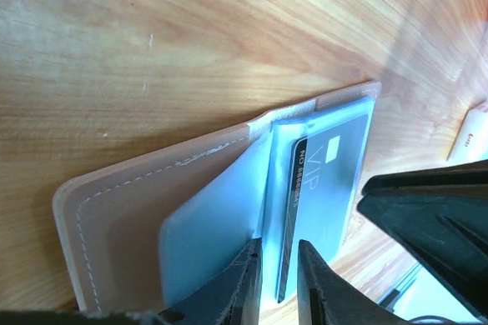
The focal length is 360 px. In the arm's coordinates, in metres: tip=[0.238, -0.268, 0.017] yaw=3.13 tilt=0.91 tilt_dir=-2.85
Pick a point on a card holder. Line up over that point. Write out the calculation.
Card holder: pixel (117, 203)
Going straight down, the gripper lands at: (274, 243)
Offset right in the picture ≈ -0.054 m
Offset up in the picture ≈ 0.048 m
Picture right, in the arm's axes = (cos(yaw), sin(yaw)) = (cos(3.13), sin(3.13)) = (-1.000, 0.012)
Picture up, in the arm's axes = (-sin(yaw), cos(yaw)) = (-0.012, -1.000)
Move = offset right × picture right + offset up × picture up = -0.054 × (-1.000, 0.012) + 0.048 × (-0.012, -1.000) = (0.053, -0.049) m
New position = tip + move = (0.238, -0.268) + (0.053, -0.049) = (0.291, -0.317) m
Length of the move = √(0.053² + (-0.049)²) = 0.072 m
Lined up before the move (within 0.02 m)? 0.072 ≥ 0.02, so no
